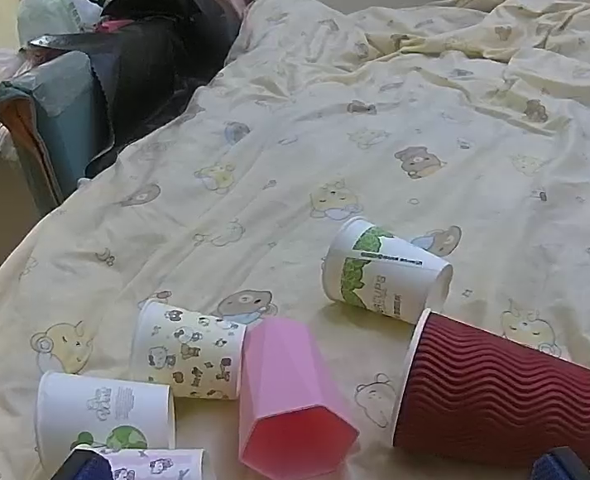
| measured depth of the cartoon-print cup at pixel <189, 351> | 32.1 centimeters. |
| pixel of the dark red ribbed cup | <508, 392> |
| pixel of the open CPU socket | No open CPU socket in view. |
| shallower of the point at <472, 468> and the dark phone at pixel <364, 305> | Not in the image. |
